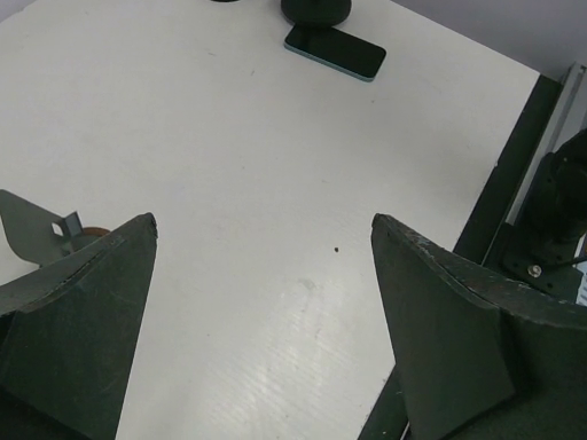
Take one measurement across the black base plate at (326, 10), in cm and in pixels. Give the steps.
Physical span: about 11.1 cm
Opposite edges: (281, 2), (351, 2)
Span in pixels = 351 - 281 = 70 px
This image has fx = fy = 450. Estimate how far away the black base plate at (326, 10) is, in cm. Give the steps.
Distance = focal length * physical span / span in pixels = 450 * 11.1 / 70 = 71.4 cm
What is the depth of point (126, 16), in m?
0.683
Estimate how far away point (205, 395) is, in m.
0.420
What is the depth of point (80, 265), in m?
0.098
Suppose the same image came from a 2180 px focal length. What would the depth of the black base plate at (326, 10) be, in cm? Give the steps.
Distance = focal length * physical span / span in pixels = 2180 * 11.1 / 70 = 345.7 cm
